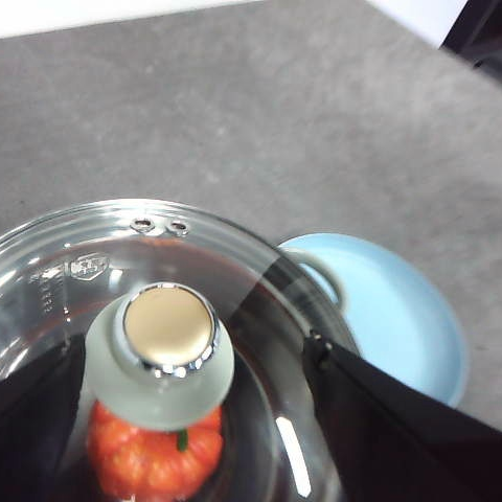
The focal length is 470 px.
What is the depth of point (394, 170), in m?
0.626
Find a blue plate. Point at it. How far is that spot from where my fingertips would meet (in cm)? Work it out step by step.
Where the fingertips would meet: at (195, 347), depth ≈ 13.3 cm
Blue plate: at (405, 328), depth ≈ 46.8 cm
Forward = object depth − fingertip depth = 46.8 − 13.3 = 33.5 cm
Right of the fingertips ≈ 20.5 cm
Down from the fingertips ≈ 4.9 cm
Distance = √(forward² + right² + down²) = √(33.5² + 20.5² + 4.9²) = 39.6 cm
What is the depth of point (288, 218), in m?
0.536
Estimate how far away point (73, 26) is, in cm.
70.1
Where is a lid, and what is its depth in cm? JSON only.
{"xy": [133, 269], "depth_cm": 32.2}
